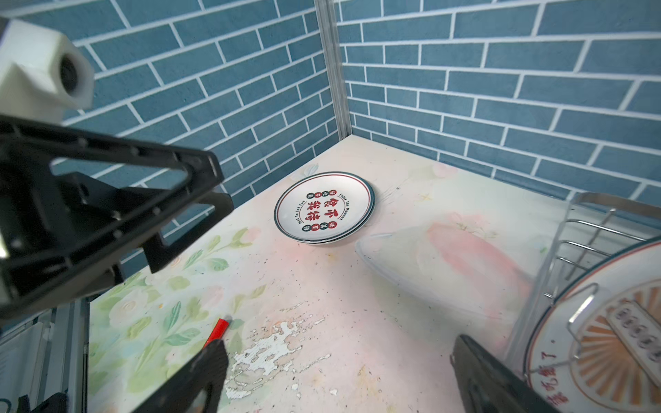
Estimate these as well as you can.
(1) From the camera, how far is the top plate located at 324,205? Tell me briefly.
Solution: About 49.1 cm.
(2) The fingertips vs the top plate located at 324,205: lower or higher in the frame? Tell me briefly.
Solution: The fingertips are lower in the frame.
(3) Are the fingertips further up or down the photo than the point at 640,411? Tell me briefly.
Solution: The fingertips are further up in the photo.
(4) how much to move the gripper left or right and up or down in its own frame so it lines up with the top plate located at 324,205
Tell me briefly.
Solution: Move the gripper 1.8 cm left and 11.5 cm down.
